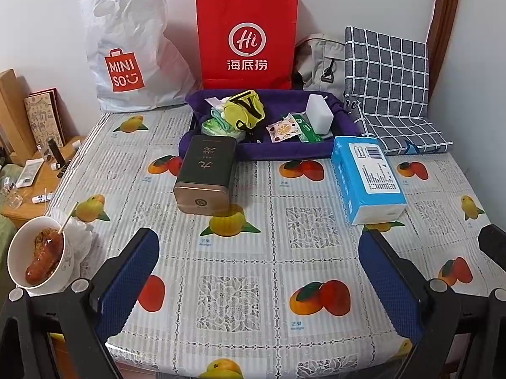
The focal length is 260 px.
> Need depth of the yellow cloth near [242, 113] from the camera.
483 millimetres
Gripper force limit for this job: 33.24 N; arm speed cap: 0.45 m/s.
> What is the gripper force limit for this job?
The gripper force limit is 33.24 N.
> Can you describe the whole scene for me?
A table covered with a fruit-print cloth has a purple bin of small items near the back, with a dark tin and a blue and white box in front of it. A red bag and a white bag stand behind, and a white bowl sits at the left edge. Two black grippers with blue pads reach in from the bottom of the view.
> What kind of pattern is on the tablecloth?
The tablecloth is printed with orange and red fruit, green leaves and patches of grey markings.
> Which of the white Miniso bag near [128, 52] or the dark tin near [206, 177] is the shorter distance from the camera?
the dark tin
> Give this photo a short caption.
Robot grippers over a fruit-print tablecloth
